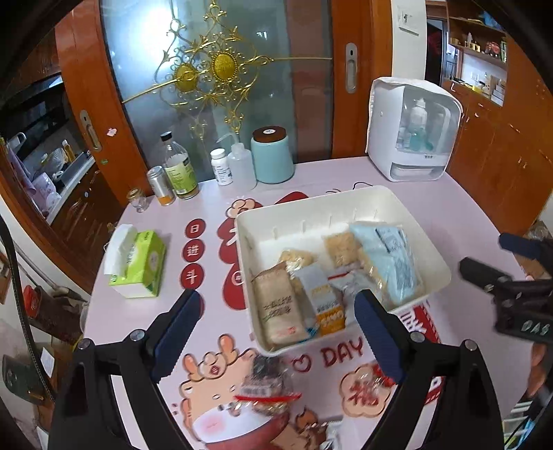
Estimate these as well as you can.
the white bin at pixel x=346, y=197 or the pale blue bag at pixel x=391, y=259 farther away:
the white bin
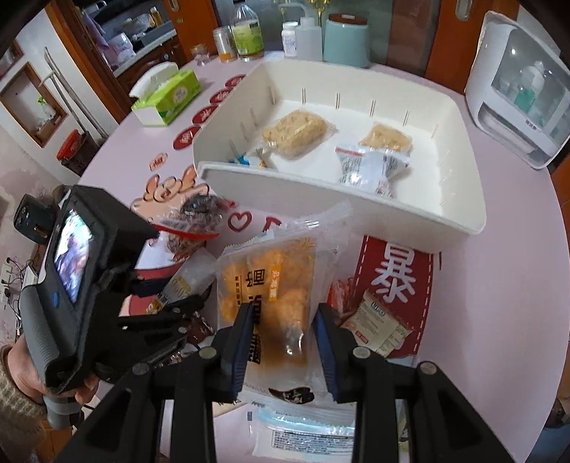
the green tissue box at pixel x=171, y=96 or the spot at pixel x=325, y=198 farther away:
the green tissue box at pixel x=171, y=96
